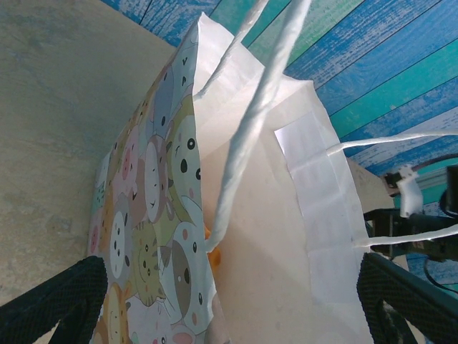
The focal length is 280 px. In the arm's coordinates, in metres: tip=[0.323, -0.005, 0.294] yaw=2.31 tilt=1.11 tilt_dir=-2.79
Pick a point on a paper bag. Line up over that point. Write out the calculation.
Paper bag: pixel (272, 236)
Where the gripper would land: (197, 278)
Offset right in the picture ≈ 0.123 m
Offset up in the picture ≈ 0.056 m
Picture right, in the arm's axes = (cos(yaw), sin(yaw)) = (cos(2.31), sin(2.31)) = (-0.674, 0.739)
Picture up, in the arm's axes = (-sin(yaw), cos(yaw)) = (-0.739, -0.674)
Move = offset right × picture right + offset up × picture up = 0.123 × (-0.674, 0.739) + 0.056 × (-0.739, -0.674) = (-0.124, 0.053) m
New position = tip + move = (0.323, -0.005) + (-0.124, 0.053) = (0.199, 0.048) m
Distance to move = √((-0.124)² + 0.053²) = 0.135 m
Already lined up (within 0.02 m)? 0.135 ≥ 0.02, so no
